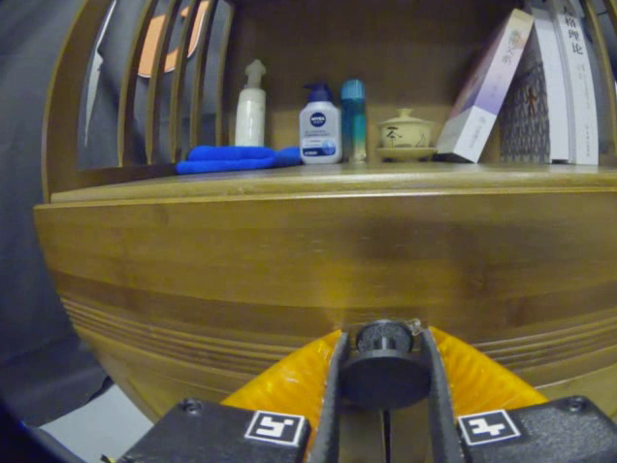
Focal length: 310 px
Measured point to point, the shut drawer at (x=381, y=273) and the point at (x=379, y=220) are 0.03 metres apart.
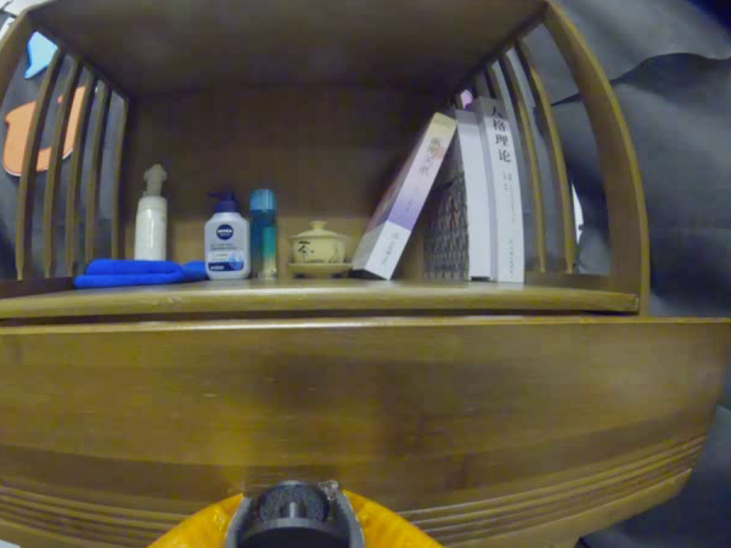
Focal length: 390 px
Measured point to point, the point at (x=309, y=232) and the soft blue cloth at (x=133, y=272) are 0.23 metres apart.
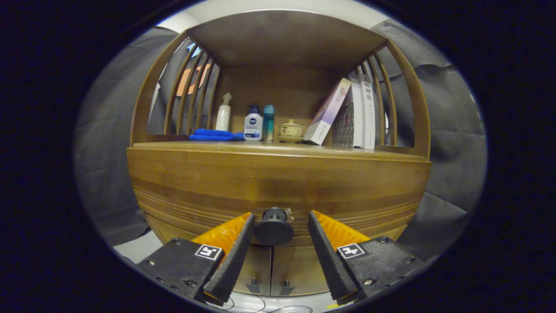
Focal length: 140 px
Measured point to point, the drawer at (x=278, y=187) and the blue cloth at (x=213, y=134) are 0.30 metres apart.
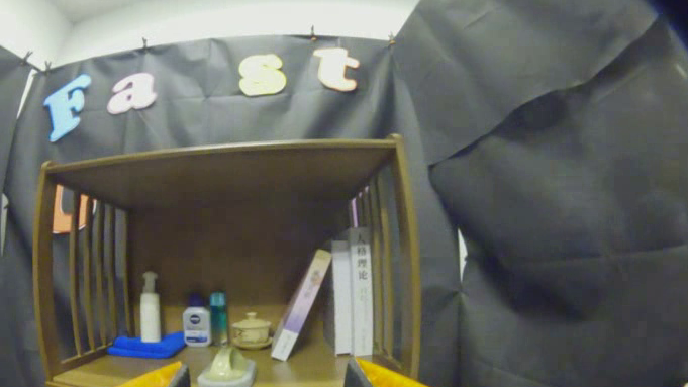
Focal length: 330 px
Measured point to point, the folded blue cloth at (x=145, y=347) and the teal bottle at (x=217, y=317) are 0.18 metres apart.
